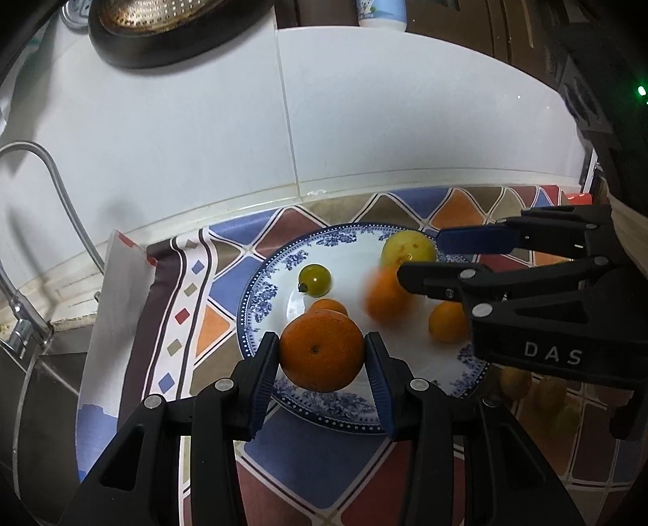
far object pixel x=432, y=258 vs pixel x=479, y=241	pixel x=432, y=258
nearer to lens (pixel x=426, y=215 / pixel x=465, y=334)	pixel x=465, y=334
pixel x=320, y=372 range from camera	9.7 centimeters
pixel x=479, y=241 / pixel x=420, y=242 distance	6.1 centimeters
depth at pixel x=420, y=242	18.7 centimeters
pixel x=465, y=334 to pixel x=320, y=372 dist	12.0 centimeters
